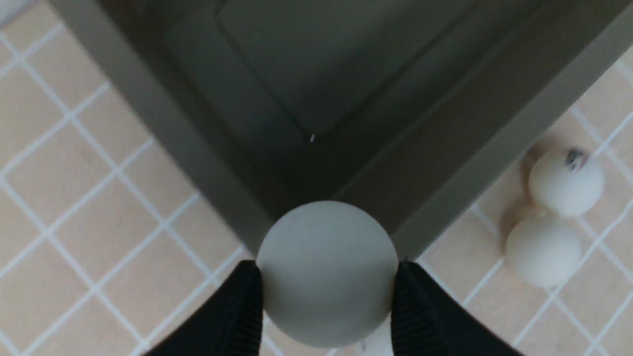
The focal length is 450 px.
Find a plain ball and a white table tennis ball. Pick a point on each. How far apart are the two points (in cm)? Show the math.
Plain ball: at (326, 255), depth ≈ 11.0 cm
White table tennis ball: at (565, 182), depth ≈ 25.7 cm
Offset across the image ≈ 14.1 cm
Depth offset = 25.7 - 11.0 = 14.7 cm
Distance = √(offset across the image² + depth offset²) = √(14.1² + 14.7²) = 20.4 cm
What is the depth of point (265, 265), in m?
0.112
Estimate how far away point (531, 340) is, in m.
0.279
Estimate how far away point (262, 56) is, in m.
0.274
